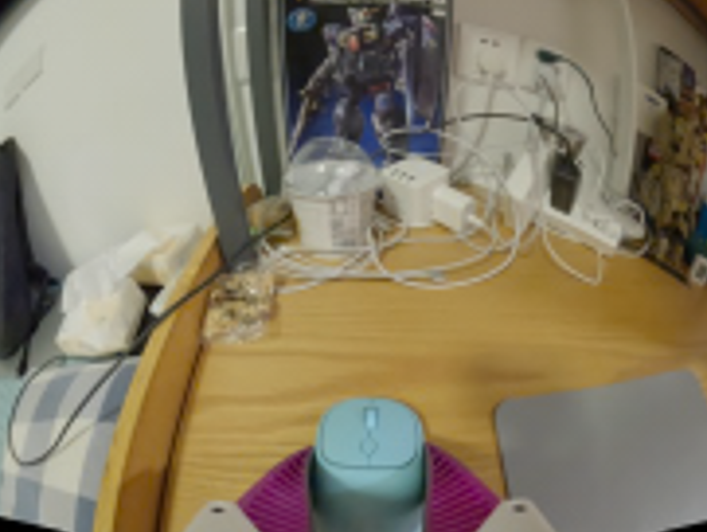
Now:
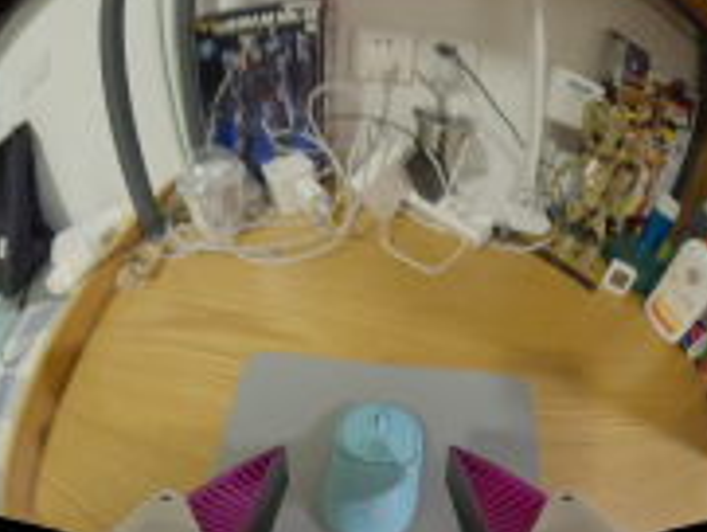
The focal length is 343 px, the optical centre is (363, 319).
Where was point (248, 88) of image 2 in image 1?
[356, 73]
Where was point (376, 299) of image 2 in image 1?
[573, 317]
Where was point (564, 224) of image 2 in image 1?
[658, 227]
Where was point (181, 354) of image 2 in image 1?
hidden
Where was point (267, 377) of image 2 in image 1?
[530, 430]
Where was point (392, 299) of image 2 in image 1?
[585, 315]
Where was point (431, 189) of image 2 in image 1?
[568, 198]
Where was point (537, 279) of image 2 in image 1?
[657, 280]
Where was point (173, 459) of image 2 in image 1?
out of view
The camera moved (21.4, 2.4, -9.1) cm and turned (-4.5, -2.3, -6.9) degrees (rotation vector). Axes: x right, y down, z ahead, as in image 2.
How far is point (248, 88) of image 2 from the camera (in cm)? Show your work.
Same point in image 1: (356, 73)
Lens distortion: too large to triangulate
Depth by eye ≈ 39.9 cm
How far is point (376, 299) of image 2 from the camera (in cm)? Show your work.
Same point in image 1: (573, 317)
Lens distortion: too large to triangulate
Depth by eye ≈ 38.8 cm
